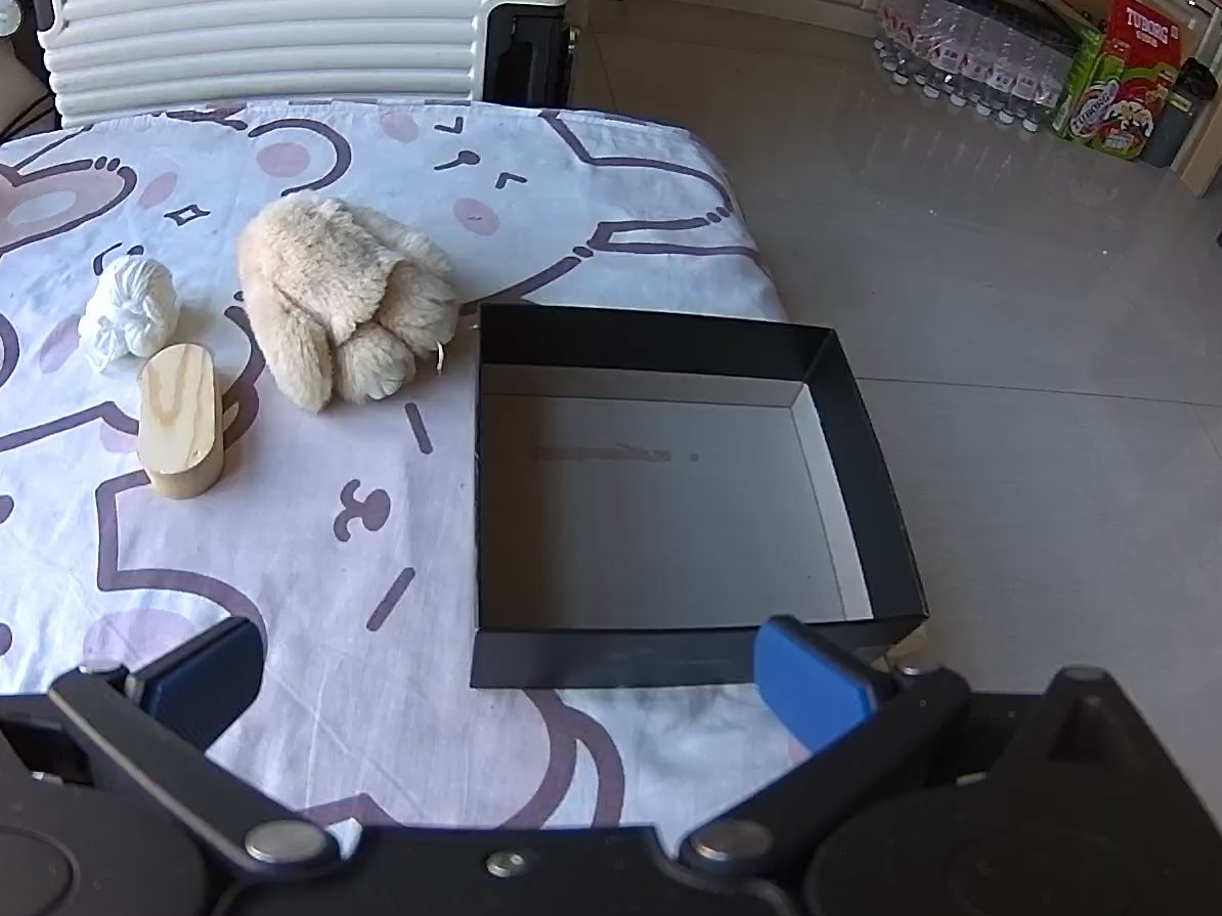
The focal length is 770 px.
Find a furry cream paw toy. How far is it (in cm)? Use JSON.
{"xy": [347, 299], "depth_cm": 40.0}
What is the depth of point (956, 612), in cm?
56.9
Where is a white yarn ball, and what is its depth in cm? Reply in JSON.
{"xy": [132, 314], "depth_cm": 41.8}
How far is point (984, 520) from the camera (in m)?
0.629
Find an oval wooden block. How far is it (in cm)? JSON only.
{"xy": [180, 422], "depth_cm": 38.7}
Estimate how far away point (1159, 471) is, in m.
0.691
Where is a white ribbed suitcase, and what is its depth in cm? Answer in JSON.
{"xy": [306, 23], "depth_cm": 57.3}
